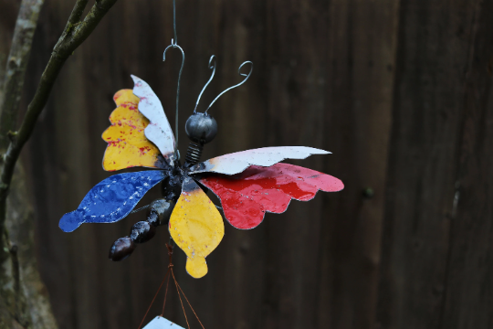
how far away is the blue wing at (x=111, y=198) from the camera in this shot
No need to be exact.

Around 50 cm

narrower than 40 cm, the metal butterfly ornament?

Yes

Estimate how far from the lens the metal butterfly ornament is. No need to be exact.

Around 52 cm

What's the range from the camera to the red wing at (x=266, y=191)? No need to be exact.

Around 51 cm

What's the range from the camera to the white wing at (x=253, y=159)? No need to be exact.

Around 51 cm

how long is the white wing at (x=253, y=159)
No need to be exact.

Around 14 cm

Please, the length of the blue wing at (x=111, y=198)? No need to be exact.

Around 11 cm

